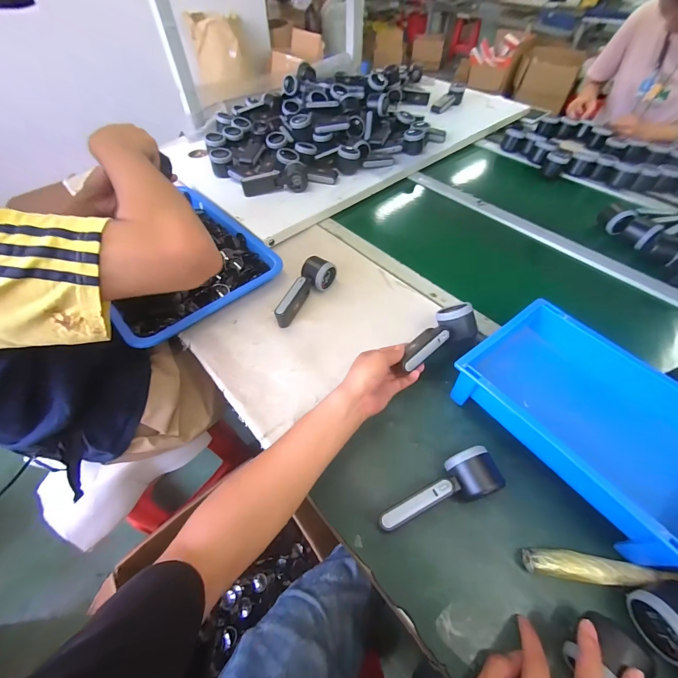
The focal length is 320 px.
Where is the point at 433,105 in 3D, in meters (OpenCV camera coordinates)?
(0.333, -0.822, 1.119)

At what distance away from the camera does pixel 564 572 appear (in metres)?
0.356

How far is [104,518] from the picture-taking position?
669mm

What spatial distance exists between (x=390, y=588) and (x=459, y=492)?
139mm

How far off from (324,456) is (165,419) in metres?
0.425

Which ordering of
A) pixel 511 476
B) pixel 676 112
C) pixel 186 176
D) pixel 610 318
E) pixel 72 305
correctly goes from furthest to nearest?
pixel 676 112
pixel 186 176
pixel 610 318
pixel 511 476
pixel 72 305

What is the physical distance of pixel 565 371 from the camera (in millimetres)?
507

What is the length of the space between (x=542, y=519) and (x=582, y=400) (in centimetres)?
19.1

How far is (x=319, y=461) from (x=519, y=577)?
274mm

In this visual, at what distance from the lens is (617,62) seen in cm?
111.0

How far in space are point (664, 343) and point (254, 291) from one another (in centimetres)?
89.9

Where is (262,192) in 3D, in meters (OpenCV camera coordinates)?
(-0.192, -0.370, 0.801)

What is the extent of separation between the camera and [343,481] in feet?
1.453

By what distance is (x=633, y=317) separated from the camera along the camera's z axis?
2.276 ft

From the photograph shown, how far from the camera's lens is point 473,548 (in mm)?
388

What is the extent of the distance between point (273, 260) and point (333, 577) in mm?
616

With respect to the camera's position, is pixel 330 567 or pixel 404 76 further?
pixel 404 76

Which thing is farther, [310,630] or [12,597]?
[12,597]

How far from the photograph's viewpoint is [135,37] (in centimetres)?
93.2

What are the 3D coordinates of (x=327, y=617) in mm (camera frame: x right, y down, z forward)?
(-19, 456, 519)

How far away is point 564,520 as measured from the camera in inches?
16.57

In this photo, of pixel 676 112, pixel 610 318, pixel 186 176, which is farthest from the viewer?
pixel 676 112

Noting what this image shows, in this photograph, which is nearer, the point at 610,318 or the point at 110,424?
the point at 110,424
